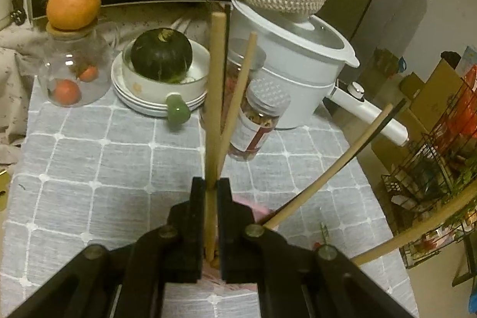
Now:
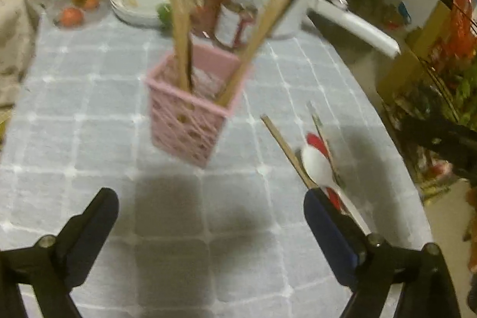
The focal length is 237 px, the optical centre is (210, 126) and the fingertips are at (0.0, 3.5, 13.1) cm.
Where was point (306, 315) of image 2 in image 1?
out of view
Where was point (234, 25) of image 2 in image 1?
[251, 131]
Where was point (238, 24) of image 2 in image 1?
[256, 131]
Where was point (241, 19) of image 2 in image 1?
[260, 127]
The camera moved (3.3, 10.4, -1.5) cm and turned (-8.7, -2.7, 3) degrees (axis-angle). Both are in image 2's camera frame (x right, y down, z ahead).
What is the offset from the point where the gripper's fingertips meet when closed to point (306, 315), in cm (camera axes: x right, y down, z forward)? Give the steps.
Match in image 1: out of view, so can't triangulate
Depth by eye ≈ 16.5 cm
Right of the camera ≈ 9.6 cm
Down from the camera ≈ 18.9 cm
Offset = (right, down, depth) − fingertips = (9.6, 18.9, 16.5) − (0.0, 3.5, 13.1) = (9.6, 15.4, 3.4) cm
Would the fingertips close on that exact spot? no
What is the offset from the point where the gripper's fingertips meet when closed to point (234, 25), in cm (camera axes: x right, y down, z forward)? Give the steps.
Match in image 1: (251, 131)
Lens distortion: too large to triangulate
Depth by eye ≈ 31.7 cm
Right of the camera ≈ 3.5 cm
Down from the camera ≈ -14.5 cm
Offset = (right, down, depth) − fingertips = (3.5, -14.5, 31.7) − (0.0, 3.5, 13.1) = (3.5, -18.0, 18.6) cm
Would the fingertips close on that exact spot? no
